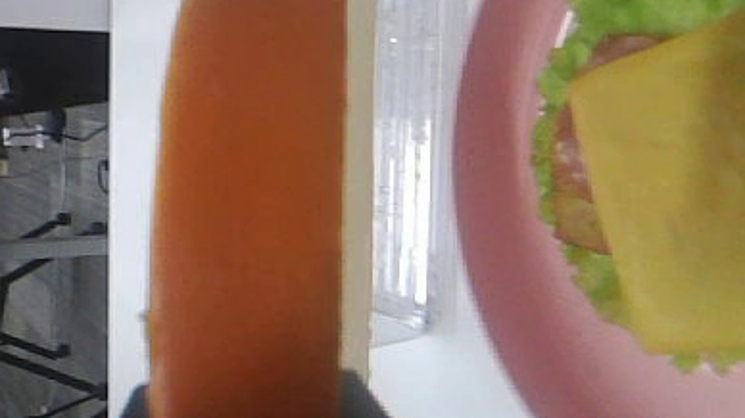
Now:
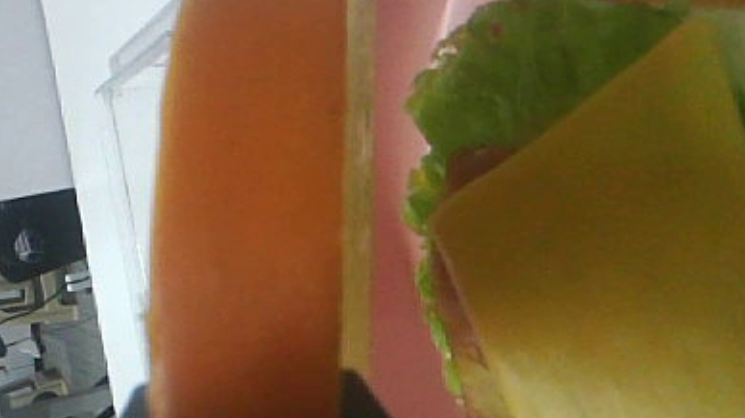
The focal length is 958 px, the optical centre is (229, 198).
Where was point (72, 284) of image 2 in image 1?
[10, 138]
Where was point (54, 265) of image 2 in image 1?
[25, 110]
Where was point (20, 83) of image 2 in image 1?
out of view
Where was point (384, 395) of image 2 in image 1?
[470, 221]
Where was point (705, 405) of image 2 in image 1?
out of view
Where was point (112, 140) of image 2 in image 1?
out of view
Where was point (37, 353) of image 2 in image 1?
out of view
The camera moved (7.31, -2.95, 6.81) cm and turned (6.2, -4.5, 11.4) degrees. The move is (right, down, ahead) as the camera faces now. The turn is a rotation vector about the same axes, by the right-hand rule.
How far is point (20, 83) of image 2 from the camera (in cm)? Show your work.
Match in image 1: out of view, so can't triangulate
Depth by eye ≈ 80.7 cm
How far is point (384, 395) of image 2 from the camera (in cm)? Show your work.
Match in image 1: (470, 221)
Lens distortion: small
With the camera's turn undone = (470, 221) rotated by (-6.2, 4.5, -11.4) degrees = (563, 269)
Parallax in x = 563 - 384 = 179 px
Pixels from centre = 563 - 229 = 334 px
Depth = (focal length * move right - pixels from centre * move ahead) / parallax = (958 * 7.31 - 334 * 6.81) / 179 = (7002.98 - 2274.54) / 179 = 4728.44 / 179 = 26.4 cm
